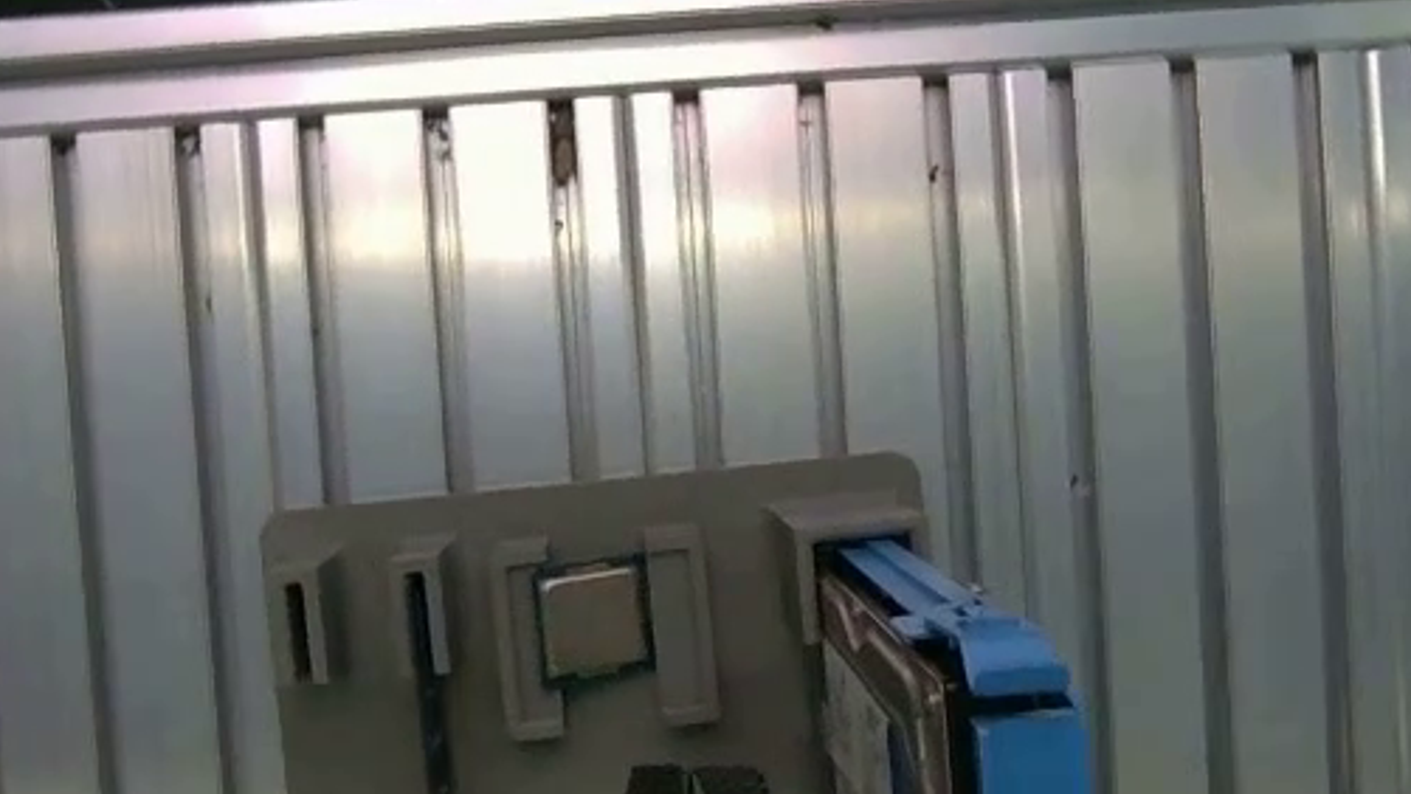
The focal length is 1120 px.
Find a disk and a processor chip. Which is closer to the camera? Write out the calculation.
Disk: at (882, 741), depth ≈ 24.9 cm
Processor chip: at (587, 618), depth ≈ 33.9 cm
Comparison: 24.9 < 33.9
Closer to the camera: disk
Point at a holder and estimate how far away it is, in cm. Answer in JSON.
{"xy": [373, 753], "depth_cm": 35.0}
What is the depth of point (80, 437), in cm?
35.7
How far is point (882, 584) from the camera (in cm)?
26.7
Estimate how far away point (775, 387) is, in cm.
35.5
